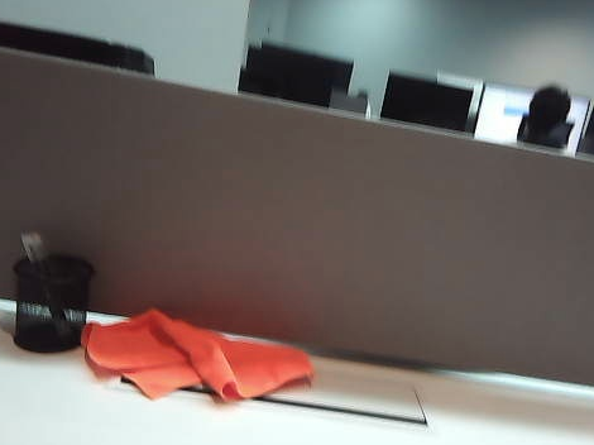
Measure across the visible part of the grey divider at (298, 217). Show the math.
Physical size ≈ 31.4 cm
Edge pixels: (278, 339), (316, 111)
Apparent size = sqrt((316 - 278)^2 + (339 - 111)^2) = 231 px
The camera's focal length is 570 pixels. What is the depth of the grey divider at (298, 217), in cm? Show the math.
Distance = focal length * physical size / apparent size = 570 * 31.4 / 231 = 77.5 cm
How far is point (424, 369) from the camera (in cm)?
85.1
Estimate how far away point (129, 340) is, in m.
0.751
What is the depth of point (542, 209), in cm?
73.8
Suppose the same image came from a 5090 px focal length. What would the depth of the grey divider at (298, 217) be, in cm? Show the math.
Distance = focal length * physical size / apparent size = 5090 * 31.4 / 231 = 691.9 cm
